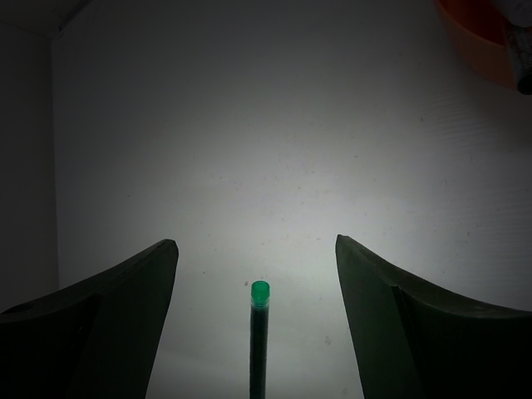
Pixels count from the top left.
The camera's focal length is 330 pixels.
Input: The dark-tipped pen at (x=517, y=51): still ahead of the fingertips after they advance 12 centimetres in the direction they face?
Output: No
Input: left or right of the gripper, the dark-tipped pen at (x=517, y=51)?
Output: Right
